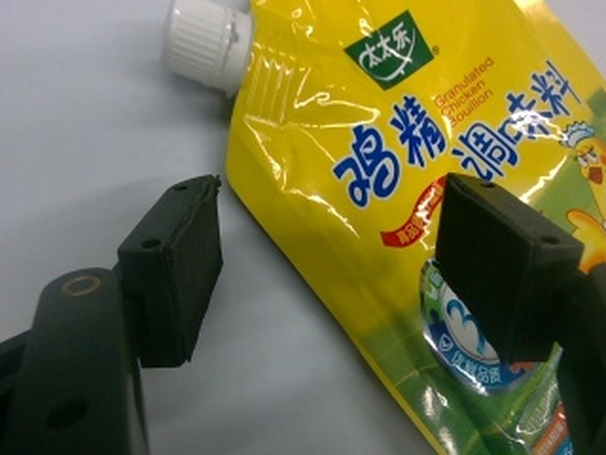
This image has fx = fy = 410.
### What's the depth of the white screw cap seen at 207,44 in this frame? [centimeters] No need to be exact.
11

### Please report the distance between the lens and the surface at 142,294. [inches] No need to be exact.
3

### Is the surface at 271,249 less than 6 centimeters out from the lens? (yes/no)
No.

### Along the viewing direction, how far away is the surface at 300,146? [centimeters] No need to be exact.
12

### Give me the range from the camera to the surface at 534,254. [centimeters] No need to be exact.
7

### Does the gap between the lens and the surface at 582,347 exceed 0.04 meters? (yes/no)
Yes.

